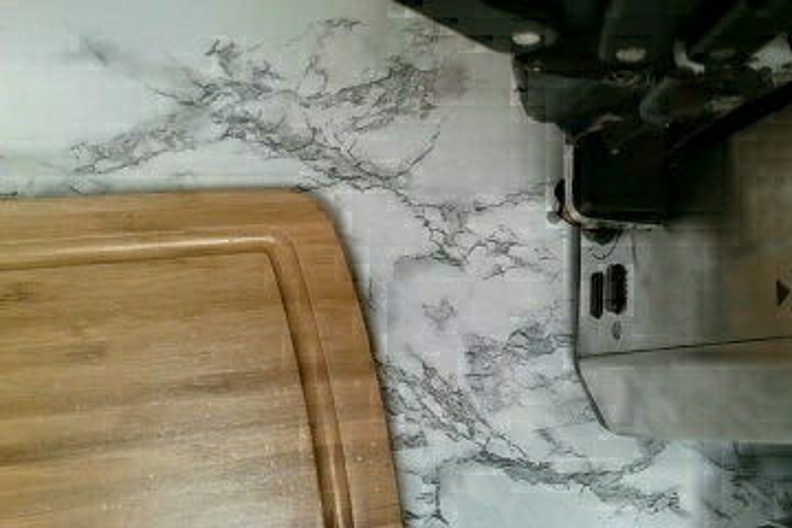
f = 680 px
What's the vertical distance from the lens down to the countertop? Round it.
Approximately 11 inches
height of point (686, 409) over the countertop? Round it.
Approximately 4 inches
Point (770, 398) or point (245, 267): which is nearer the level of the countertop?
Point (245, 267)
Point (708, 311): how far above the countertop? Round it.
Approximately 4 inches
